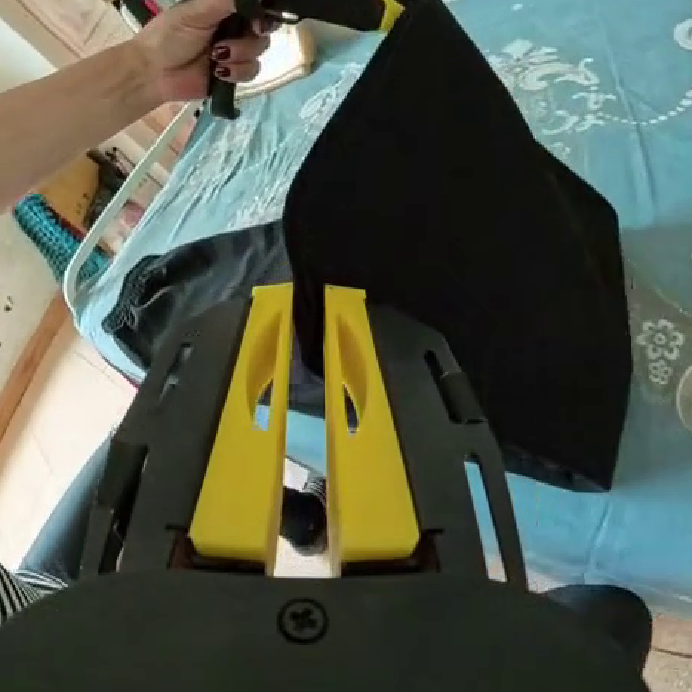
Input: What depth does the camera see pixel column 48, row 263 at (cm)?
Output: That's 263.3 cm.
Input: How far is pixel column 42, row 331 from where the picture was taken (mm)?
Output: About 2873 mm.
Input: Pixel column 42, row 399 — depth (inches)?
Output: It's roughly 101.3 in from the lens.
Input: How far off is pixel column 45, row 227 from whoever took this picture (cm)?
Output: It's roughly 218.9 cm from the lens.
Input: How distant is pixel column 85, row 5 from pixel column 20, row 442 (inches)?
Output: ~115.2 in
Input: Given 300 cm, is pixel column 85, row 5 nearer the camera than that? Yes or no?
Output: Yes.
